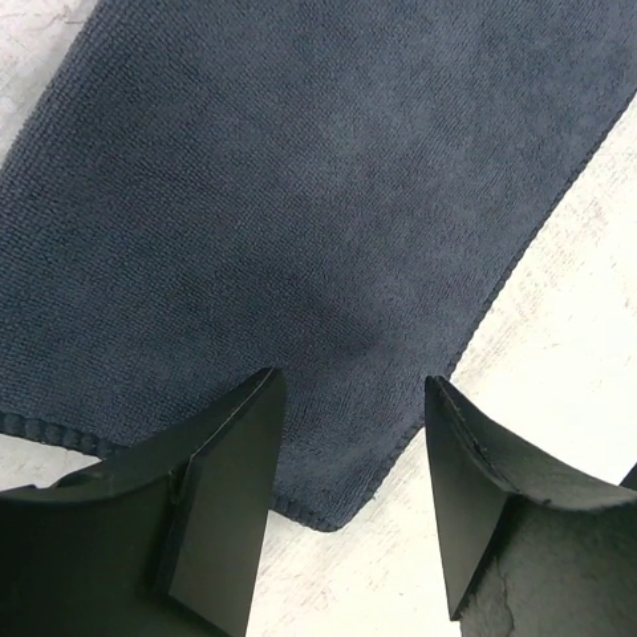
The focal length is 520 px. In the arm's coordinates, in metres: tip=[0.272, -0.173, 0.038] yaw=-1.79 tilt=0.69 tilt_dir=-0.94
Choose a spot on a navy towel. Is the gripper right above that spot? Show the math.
Navy towel: pixel (307, 186)
Going straight down, the gripper lands at: (322, 354)
Error right in the image ≈ -0.003 m
Error up in the image ≈ 0.052 m
Image right, in the arm's axes = (cos(yaw), sin(yaw)) = (cos(-1.79), sin(-1.79)) = (-0.217, -0.976)
Image up, in the arm's axes = (-sin(yaw), cos(yaw)) = (0.976, -0.217)
Move = error right × image right + error up × image up = -0.003 × (-0.217, -0.976) + 0.052 × (0.976, -0.217) = (0.051, -0.008) m
Goal = tip + move = (0.272, -0.173) + (0.051, -0.008) = (0.323, -0.181) m
Length of the move = √(0.051² + (-0.008)²) = 0.052 m
Lined up (within 0.02 m)? 0.052 ≥ 0.02, so no
